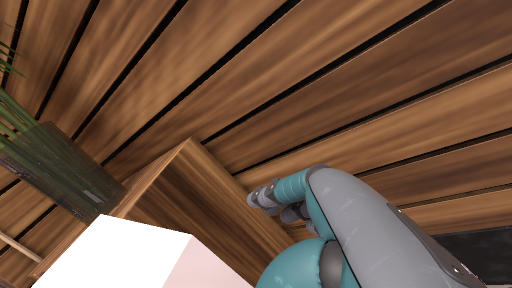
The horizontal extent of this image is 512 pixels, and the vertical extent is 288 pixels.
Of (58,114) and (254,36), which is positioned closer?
(254,36)

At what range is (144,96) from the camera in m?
0.540

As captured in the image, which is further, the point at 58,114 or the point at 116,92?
the point at 58,114

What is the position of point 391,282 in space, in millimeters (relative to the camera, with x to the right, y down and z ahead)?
(37, 37, 69)

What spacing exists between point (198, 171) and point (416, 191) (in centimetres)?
41.6

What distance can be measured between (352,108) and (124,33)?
0.418 meters

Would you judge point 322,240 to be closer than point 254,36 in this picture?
Yes

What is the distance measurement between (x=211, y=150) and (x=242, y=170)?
8.7 centimetres

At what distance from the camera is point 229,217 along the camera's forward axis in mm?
546

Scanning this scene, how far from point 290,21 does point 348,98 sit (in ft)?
0.475

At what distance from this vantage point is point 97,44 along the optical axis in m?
0.496

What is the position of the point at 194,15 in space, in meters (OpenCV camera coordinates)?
(-0.096, -0.200, 0.399)

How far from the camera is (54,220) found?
68.0 cm

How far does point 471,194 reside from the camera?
0.438 m

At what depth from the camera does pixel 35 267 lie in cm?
62.2

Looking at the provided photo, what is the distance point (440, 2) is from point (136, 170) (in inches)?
29.19

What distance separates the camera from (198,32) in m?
0.414

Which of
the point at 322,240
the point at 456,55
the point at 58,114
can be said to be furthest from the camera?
the point at 58,114

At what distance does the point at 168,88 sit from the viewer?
0.506 m

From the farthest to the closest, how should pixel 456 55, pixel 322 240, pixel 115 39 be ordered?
pixel 115 39, pixel 456 55, pixel 322 240

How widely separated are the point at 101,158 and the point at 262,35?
623mm

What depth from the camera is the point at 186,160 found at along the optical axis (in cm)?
51.8

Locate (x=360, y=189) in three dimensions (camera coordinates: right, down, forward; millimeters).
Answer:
(45, 19, 110)
